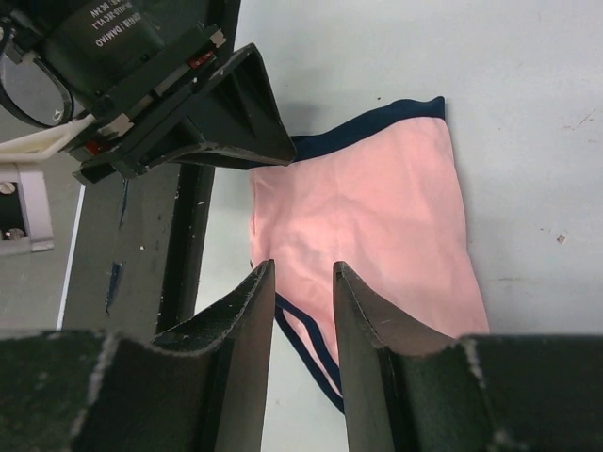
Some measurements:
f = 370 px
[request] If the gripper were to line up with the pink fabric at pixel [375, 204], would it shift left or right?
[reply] right
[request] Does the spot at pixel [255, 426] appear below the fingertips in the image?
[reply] yes
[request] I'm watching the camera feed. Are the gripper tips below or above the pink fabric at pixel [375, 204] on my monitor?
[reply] below
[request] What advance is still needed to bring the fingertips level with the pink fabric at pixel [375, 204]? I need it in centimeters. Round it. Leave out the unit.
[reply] 9
